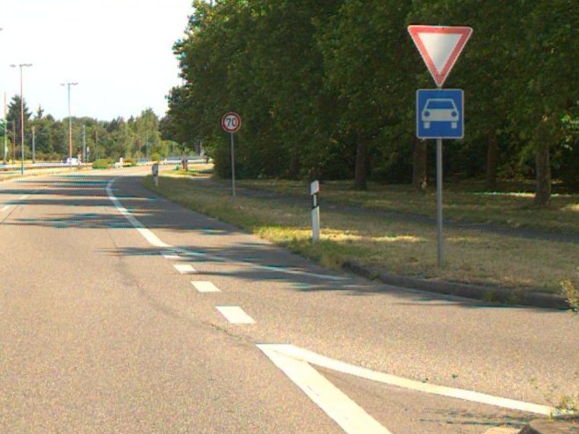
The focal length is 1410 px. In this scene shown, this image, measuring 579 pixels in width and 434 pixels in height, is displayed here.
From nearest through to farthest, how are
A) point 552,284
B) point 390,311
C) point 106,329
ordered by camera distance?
point 106,329 < point 390,311 < point 552,284

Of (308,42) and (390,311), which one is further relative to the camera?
(308,42)

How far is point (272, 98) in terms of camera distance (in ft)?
204

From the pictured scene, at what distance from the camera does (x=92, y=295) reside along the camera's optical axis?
15988 mm

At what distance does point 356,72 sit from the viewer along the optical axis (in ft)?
159

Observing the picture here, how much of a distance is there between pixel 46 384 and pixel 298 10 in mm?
50298

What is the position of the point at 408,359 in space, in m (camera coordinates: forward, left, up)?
(11.13, -0.90, -1.04)

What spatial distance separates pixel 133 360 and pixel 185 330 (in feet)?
5.89

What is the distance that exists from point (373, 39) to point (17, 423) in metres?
41.1

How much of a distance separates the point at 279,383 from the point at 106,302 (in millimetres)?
5670

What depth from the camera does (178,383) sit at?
9695 millimetres

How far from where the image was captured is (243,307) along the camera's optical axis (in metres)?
14.8

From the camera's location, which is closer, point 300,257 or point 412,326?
point 412,326

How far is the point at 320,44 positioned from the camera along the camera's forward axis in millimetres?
50488

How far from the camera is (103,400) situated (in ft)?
29.3

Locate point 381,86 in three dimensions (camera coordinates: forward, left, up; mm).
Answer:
(49713, -3152, 4305)

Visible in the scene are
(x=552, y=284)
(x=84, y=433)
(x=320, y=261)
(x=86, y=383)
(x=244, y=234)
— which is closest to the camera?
(x=84, y=433)

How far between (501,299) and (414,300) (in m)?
0.97

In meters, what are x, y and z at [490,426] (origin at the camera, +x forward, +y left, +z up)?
(8.37, -1.13, -1.14)

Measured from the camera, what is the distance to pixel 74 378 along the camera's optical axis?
987cm

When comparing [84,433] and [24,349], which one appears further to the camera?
[24,349]

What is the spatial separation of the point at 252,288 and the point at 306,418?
826 centimetres

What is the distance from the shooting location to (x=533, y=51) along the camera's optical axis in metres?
32.5
